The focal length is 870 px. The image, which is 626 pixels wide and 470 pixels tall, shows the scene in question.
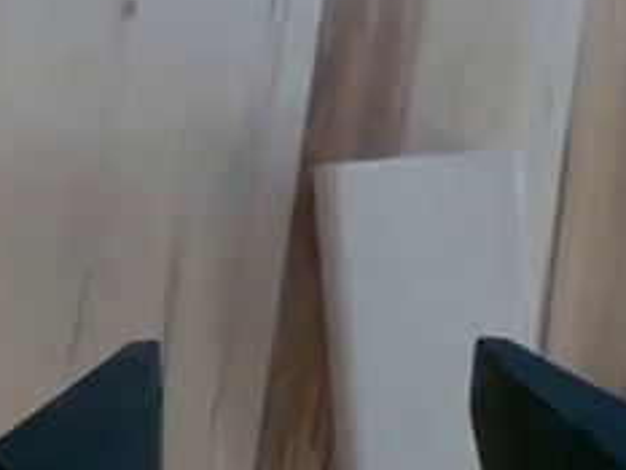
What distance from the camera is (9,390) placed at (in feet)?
0.444

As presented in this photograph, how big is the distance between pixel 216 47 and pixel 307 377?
0.056 metres

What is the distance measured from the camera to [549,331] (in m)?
0.153

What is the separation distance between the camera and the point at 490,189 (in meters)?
0.135

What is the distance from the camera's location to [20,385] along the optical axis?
13.6cm

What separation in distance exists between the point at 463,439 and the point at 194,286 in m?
0.048

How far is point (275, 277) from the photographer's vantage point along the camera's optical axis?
143mm

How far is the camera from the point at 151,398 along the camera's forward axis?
93 mm

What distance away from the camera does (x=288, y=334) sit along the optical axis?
144 millimetres

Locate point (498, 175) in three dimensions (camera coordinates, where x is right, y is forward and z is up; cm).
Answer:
(2.8, 13.6, 0.9)

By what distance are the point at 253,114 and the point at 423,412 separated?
5.4cm

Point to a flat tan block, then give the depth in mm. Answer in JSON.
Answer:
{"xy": [425, 347], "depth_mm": 134}

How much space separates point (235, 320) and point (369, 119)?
4.0cm

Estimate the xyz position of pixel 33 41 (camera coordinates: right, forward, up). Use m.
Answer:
(-0.044, 0.134, 0.031)

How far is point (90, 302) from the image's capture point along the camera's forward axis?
0.137m

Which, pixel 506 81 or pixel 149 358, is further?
pixel 506 81
